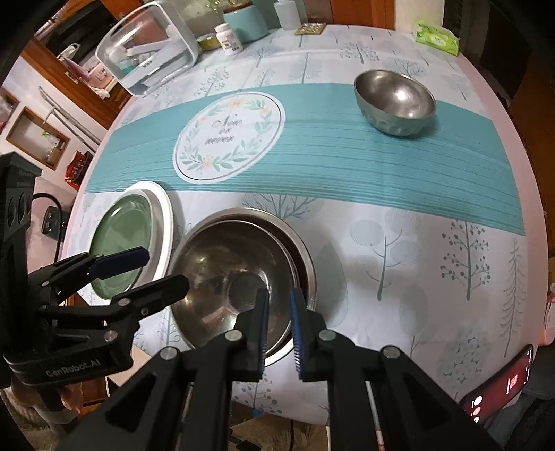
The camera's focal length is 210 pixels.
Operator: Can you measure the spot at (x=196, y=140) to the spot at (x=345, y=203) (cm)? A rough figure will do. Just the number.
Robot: 27
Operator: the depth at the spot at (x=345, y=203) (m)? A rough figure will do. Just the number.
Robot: 0.23
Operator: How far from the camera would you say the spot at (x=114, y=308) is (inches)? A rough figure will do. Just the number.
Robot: 3
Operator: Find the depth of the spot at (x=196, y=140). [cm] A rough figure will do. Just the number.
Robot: 32
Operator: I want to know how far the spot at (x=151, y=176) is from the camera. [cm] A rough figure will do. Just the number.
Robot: 33
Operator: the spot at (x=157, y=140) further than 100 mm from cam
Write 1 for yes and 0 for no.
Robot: 1
